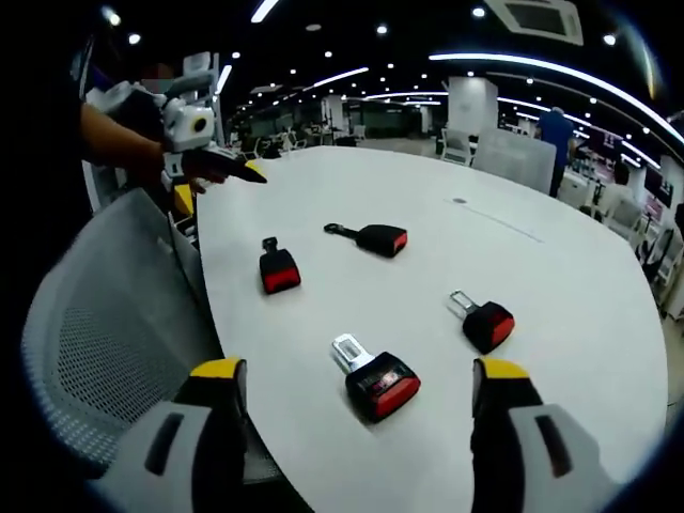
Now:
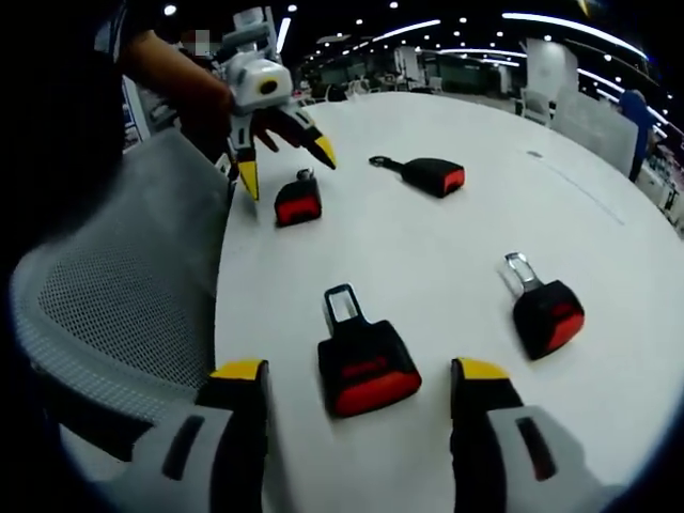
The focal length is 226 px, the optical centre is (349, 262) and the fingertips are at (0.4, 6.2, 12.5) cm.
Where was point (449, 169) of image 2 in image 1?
[396, 234]
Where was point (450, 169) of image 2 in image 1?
[397, 234]
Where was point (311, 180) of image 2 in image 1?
[281, 250]
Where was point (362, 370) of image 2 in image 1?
[382, 384]
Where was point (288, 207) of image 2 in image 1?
[273, 279]
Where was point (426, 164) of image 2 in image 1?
[376, 230]
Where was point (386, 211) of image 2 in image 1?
[351, 274]
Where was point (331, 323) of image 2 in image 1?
[344, 362]
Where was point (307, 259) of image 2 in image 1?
[302, 320]
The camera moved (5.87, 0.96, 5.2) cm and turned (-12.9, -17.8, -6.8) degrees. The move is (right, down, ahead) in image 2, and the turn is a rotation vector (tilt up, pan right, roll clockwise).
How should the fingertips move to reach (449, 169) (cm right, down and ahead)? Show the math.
Same point in image 1: (396, 234)
Lens distortion: too large to triangulate
Estimated depth ≈ 22.8 cm
Right of the camera ≈ 11.6 cm
Down from the camera ≈ -10.8 cm
Offset = (right, down, depth) - fingertips = (11.6, -10.8, 22.8) - (0.4, 6.2, 12.5) = (11.2, -17.0, 10.3) cm
Between the fingers? no
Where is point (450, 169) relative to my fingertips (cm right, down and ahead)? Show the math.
Same point in image 1: (397, 234)
Lens distortion: too large to triangulate
Estimated depth ≈ 22.7 cm
Right of the camera ≈ 11.7 cm
Down from the camera ≈ -10.7 cm
Offset = (right, down, depth) - fingertips = (11.7, -10.7, 22.7) - (0.4, 6.2, 12.5) = (11.3, -16.9, 10.2) cm
Between the fingers? no
